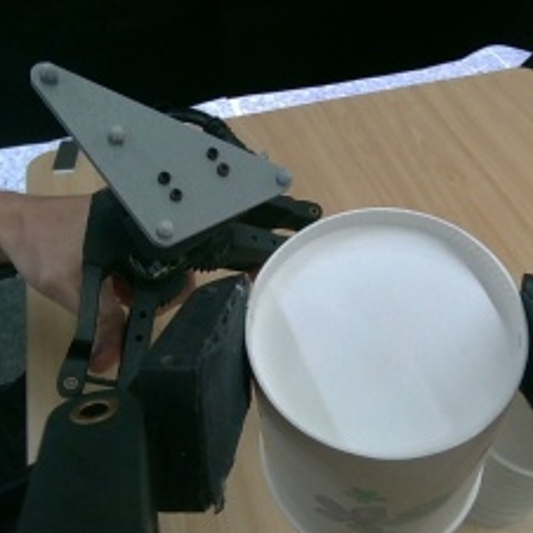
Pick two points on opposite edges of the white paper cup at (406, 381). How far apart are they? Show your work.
Actual size ≈ 4.5 cm
Edge pixels: (261, 402), (525, 365)
Size in the image = √((525 − 261)² + (402 − 365)²) = 267 px
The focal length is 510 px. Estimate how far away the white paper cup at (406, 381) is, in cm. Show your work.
Depth = focal length × actual size ÷ size in the image = 510 × 4.5 ÷ 267 = 8.6 cm
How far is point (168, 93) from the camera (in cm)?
128.3
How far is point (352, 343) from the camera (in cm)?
9.1
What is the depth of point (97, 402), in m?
0.068
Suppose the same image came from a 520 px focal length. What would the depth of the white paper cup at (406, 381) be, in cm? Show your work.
Depth = focal length × actual size ÷ size in the image = 520 × 4.5 ÷ 267 = 8.8 cm
